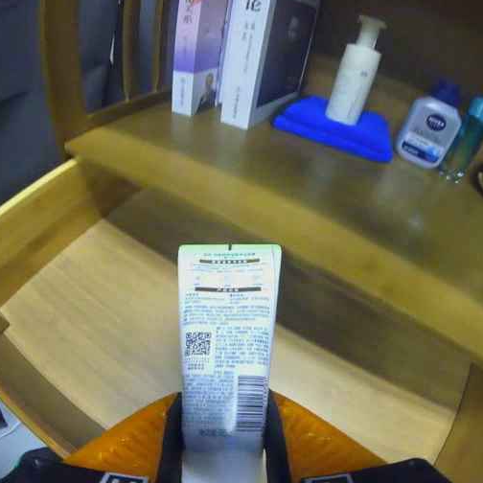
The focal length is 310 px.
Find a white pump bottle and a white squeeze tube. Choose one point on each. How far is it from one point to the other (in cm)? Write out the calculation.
White pump bottle: pixel (356, 74), depth ≈ 26.5 cm
White squeeze tube: pixel (227, 347), depth ≈ 11.8 cm
Gap across the image ≈ 32.4 cm
Depth gap = 26.5 - 11.8 = 14.7 cm
Distance = √(gap across the image² + depth gap²) = √(32.4² + 14.7²) = 35.6 cm
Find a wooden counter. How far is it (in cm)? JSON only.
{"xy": [320, 203], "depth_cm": 23.8}
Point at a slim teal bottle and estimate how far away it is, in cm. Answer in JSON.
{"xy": [471, 136], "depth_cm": 24.4}
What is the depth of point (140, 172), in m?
0.245
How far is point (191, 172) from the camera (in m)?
0.249
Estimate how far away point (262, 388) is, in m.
0.117
